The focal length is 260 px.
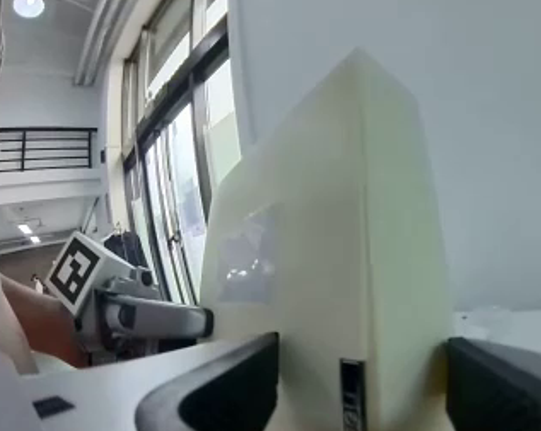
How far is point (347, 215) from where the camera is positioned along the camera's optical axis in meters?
0.090

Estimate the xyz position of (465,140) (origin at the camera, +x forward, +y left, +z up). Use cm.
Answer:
(54.5, -51.3, 21.2)

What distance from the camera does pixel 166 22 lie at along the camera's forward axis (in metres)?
3.012

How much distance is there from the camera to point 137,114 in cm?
351.8

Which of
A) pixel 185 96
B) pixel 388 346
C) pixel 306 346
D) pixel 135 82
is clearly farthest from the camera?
pixel 135 82

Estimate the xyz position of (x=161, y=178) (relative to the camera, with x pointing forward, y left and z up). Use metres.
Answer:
(2.902, 1.205, 0.398)

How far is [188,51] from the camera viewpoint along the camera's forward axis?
2.267m

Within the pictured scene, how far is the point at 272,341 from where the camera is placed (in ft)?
0.303

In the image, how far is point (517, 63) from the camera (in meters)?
0.404

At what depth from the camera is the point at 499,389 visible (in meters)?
0.040

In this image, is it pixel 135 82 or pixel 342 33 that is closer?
pixel 342 33

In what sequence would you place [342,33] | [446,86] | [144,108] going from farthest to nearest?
[144,108], [342,33], [446,86]

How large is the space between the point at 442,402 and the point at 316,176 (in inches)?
4.10

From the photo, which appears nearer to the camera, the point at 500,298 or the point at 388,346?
the point at 388,346

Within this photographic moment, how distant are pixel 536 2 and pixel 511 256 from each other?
748 millimetres

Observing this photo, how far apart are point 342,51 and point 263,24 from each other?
545 mm

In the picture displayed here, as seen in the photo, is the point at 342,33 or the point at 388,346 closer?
the point at 388,346

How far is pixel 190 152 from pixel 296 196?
2445 millimetres

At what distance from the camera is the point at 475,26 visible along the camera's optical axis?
1.547 ft

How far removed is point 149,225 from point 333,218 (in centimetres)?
347.4

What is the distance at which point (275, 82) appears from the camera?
1.082 metres

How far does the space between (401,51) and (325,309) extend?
874mm

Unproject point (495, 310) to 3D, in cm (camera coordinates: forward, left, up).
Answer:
(40.0, -47.6, -22.3)
